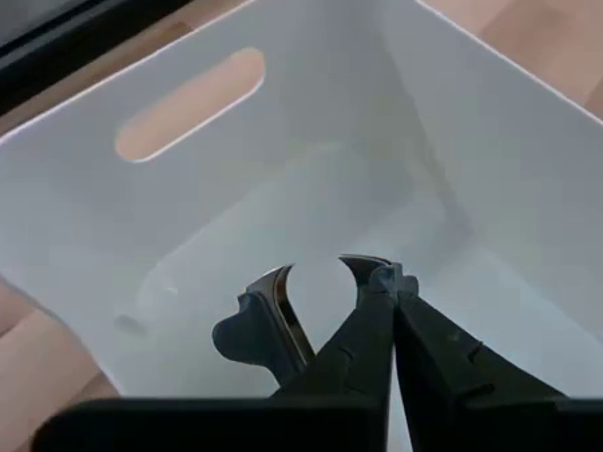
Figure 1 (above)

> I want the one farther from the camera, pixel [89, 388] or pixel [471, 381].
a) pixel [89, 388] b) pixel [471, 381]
a
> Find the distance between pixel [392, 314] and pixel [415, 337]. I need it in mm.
12 mm
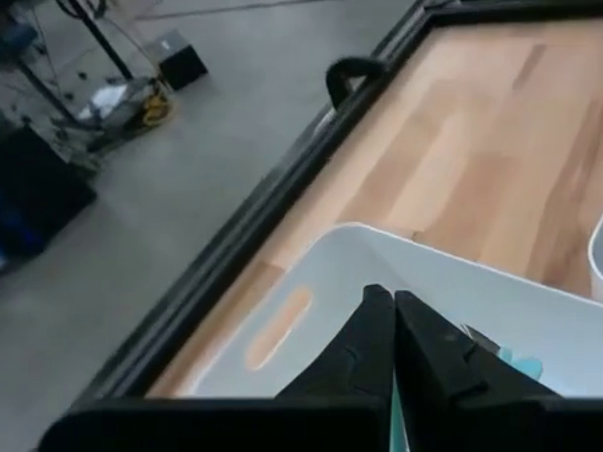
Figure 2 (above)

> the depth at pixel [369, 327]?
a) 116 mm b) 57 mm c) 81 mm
c
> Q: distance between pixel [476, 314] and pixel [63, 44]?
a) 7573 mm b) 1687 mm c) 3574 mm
c
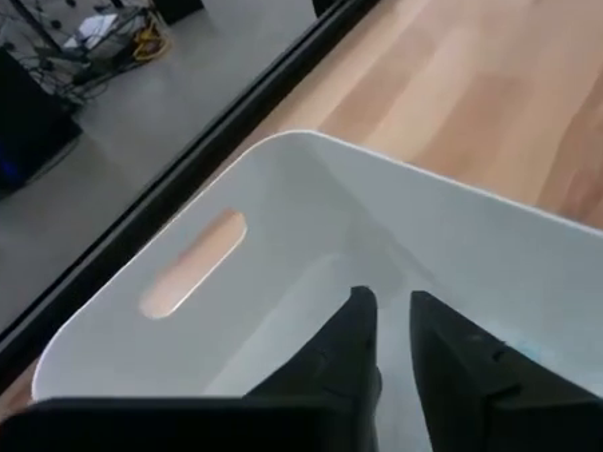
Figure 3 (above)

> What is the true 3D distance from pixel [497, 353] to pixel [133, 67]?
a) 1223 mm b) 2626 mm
b
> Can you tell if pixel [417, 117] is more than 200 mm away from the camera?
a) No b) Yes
b
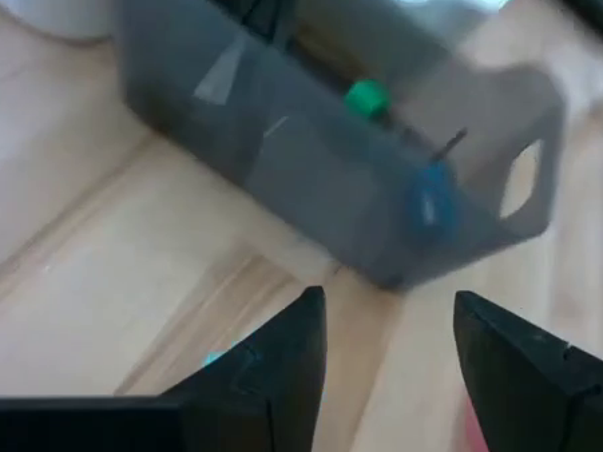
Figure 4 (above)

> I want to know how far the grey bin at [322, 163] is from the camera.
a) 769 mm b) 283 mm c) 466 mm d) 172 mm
d
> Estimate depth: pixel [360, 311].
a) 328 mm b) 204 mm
b
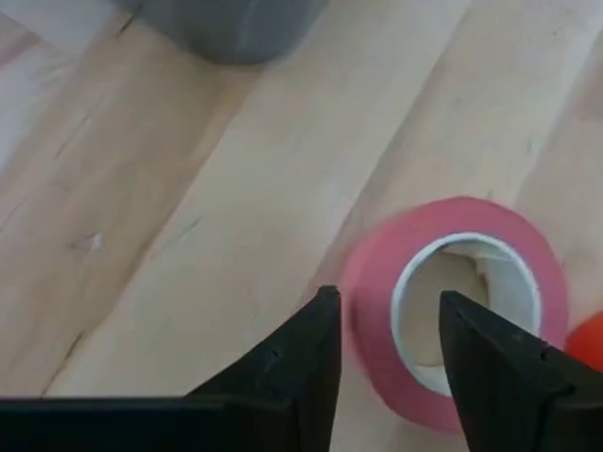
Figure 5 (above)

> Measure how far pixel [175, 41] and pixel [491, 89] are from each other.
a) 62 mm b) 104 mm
b
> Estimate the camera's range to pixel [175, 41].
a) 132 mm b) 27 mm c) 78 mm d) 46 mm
a
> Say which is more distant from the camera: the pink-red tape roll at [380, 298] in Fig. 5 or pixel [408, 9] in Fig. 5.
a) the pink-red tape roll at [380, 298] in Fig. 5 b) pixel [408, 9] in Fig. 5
b
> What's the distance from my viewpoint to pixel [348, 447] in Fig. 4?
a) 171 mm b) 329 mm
a
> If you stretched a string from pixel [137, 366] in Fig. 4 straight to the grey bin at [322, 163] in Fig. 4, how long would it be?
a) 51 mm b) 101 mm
b
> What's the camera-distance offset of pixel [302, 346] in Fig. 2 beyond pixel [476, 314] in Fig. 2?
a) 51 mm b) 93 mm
a
